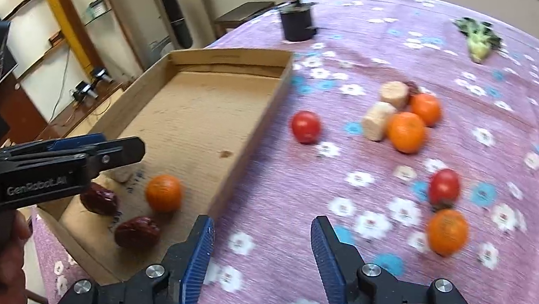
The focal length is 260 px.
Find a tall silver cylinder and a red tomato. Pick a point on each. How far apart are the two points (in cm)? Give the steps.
Tall silver cylinder: at (185, 6), depth: about 161.4 cm
Red tomato: at (306, 125), depth: about 22.7 cm
Offset across the image: about 122.7 cm
Depth offset = 161.4 - 22.7 = 138.7 cm
Distance = sqrt(offset across the image^2 + depth offset^2) = sqrt(122.7^2 + 138.7^2) = 185.2 cm
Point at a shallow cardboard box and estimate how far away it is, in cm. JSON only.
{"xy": [202, 110], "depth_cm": 30.3}
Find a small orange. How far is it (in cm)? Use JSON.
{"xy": [447, 229], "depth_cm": 13.1}
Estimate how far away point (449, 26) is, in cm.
35.4
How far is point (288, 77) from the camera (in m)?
0.275
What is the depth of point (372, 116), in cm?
21.2
